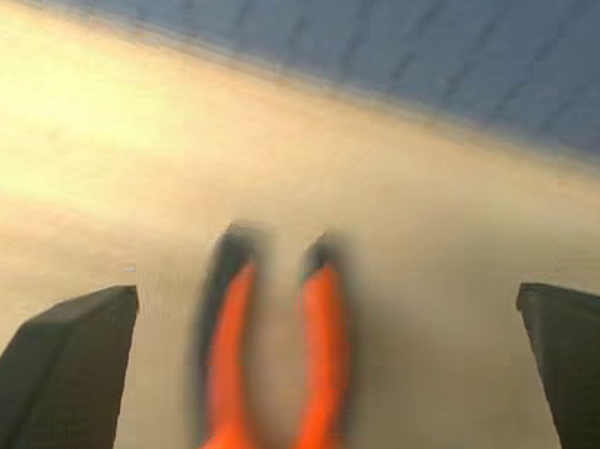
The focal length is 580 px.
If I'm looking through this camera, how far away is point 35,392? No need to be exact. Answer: approximately 0.06 m
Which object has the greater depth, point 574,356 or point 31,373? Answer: point 574,356
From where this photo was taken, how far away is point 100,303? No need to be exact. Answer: approximately 0.08 m
